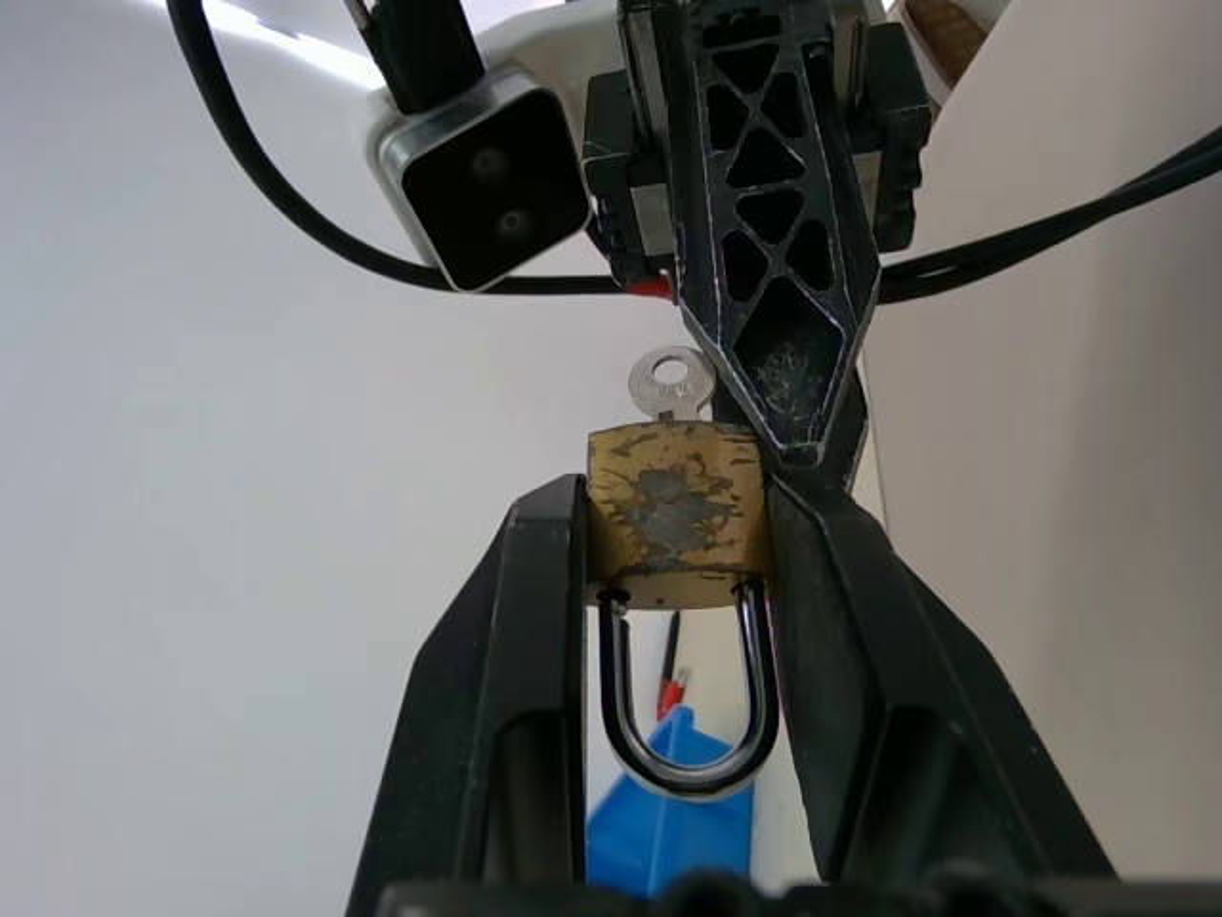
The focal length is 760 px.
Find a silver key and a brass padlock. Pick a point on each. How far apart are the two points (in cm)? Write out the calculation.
Silver key: at (669, 383), depth ≈ 10.7 cm
Brass padlock: at (673, 505), depth ≈ 9.5 cm
Difference across the image ≈ 1.7 cm
Depth difference = 10.7 − 9.5 = 1.2 cm
Total distance = √(difference across the image² + depth difference²) = √(1.7² + 1.2²) = 2.1 cm
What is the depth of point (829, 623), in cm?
7.1
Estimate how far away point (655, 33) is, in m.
0.128
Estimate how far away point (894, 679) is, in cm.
6.2
